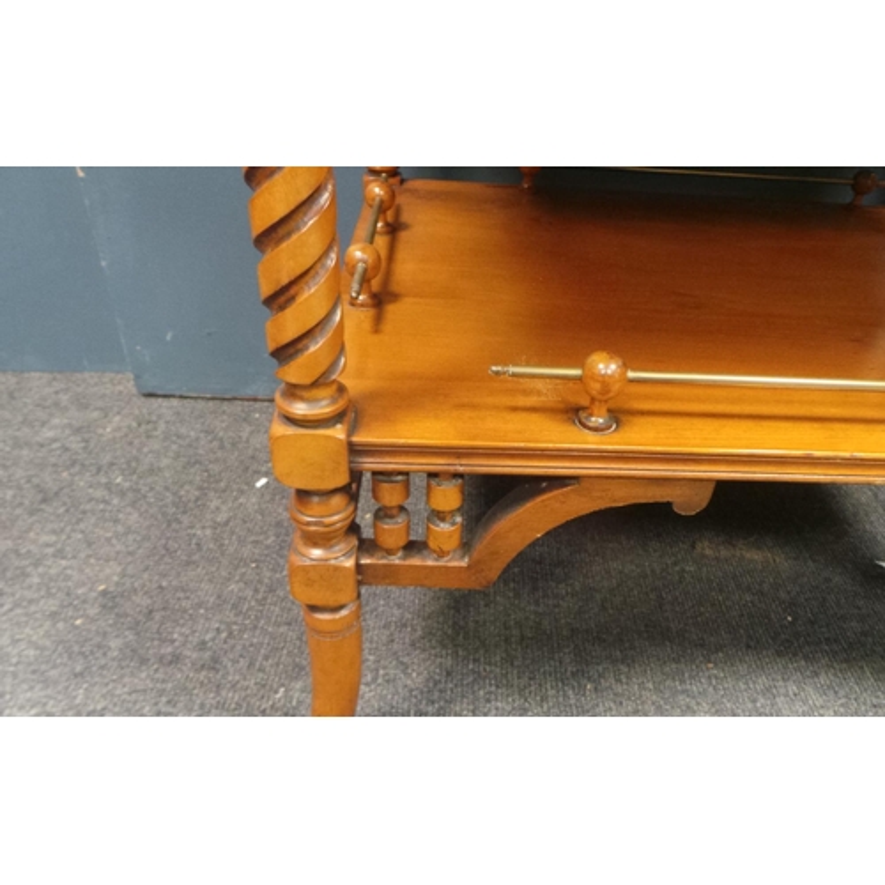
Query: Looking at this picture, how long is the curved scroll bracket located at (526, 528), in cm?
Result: It measures roughly 19.0 cm.
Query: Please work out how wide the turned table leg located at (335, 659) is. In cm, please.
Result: I'd say 2.8 cm.
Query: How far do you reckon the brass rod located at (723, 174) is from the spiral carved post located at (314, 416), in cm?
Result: approx 43.7 cm
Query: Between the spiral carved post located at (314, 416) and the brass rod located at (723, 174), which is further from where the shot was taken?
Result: The brass rod.
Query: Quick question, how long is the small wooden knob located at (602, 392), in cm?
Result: I make the small wooden knob located at (602, 392) about 4.0 cm.
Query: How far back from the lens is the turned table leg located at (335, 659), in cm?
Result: 66.8 cm or so.
